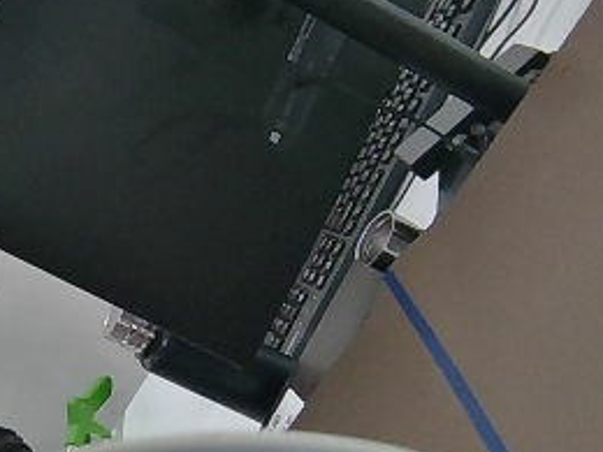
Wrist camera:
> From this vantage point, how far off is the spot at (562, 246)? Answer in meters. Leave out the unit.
0.651
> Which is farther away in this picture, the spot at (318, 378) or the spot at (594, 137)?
spot at (318, 378)
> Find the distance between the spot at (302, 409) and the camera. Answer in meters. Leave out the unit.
0.920
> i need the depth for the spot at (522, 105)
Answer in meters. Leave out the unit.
0.770
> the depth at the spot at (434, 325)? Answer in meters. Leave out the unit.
0.729
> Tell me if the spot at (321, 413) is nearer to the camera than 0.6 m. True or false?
False.
